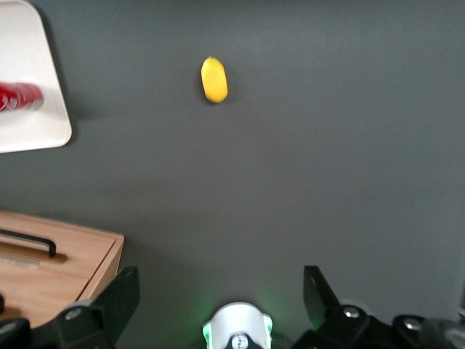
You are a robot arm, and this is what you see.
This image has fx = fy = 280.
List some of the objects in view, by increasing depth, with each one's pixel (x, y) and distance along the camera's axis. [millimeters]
- red soda can: [13, 96]; 447 mm
- wooden drawer box: [35, 286]; 462 mm
- white tray: [25, 56]; 523 mm
- yellow mango: [213, 73]; 528 mm

